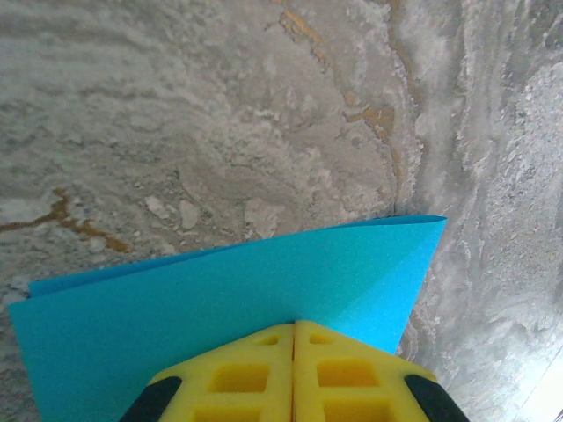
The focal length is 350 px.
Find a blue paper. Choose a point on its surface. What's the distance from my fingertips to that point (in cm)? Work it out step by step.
Where the fingertips would meet: pixel (290, 341), depth: about 9.3 cm
Blue paper: pixel (97, 331), depth: about 6.1 cm
Ahead = object depth - fingertip depth = 6.1 - 9.3 = -3.2 cm
Right of the fingertips: about -3.5 cm
Down from the fingertips: about -1.4 cm
Total distance = sqrt(ahead^2 + right^2 + down^2) = sqrt((-3.2)^2 + (-3.5)^2 + (-1.4)^2) = 4.9 cm
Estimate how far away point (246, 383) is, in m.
0.072
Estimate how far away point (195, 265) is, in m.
0.066
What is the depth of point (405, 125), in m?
0.081
